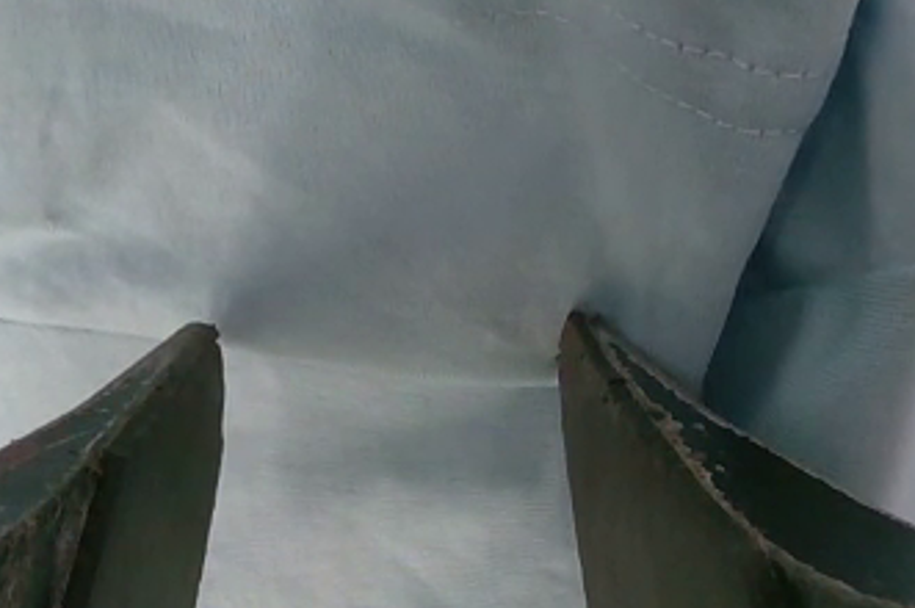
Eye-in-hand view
Along the gripper's pointing direction, how far is the fingertip plane from the cloth located at x=371, y=81 in cm?

1.5 centimeters

